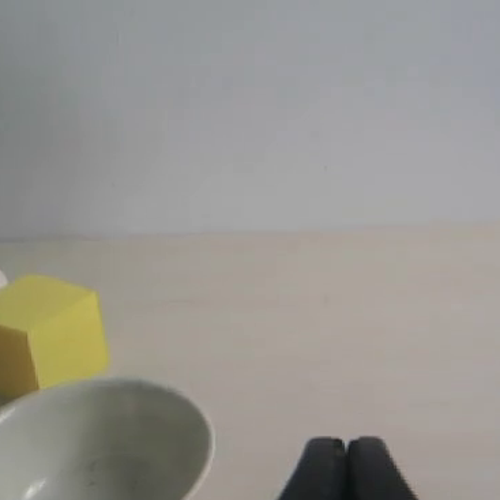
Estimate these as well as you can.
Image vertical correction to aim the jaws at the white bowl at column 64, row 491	down
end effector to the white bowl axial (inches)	8
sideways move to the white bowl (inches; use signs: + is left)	+6
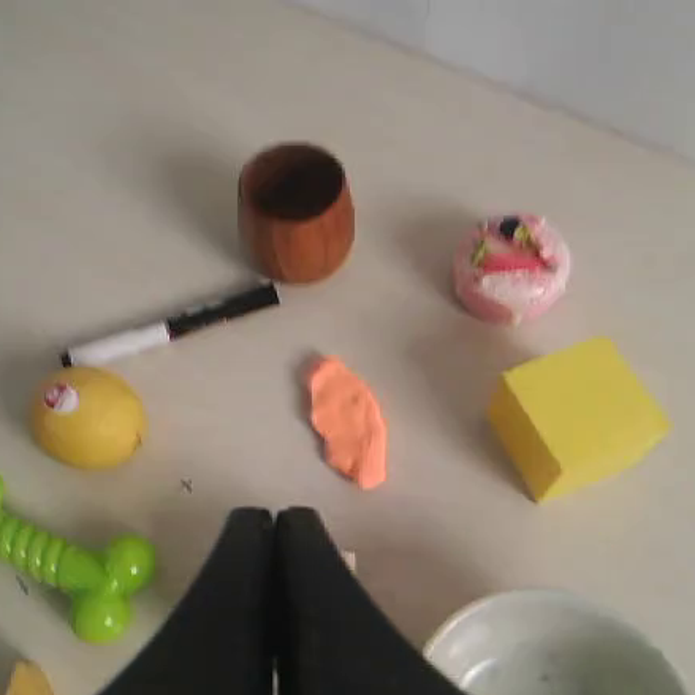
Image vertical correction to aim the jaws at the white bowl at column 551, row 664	down
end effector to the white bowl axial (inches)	8
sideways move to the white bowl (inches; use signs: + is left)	-6
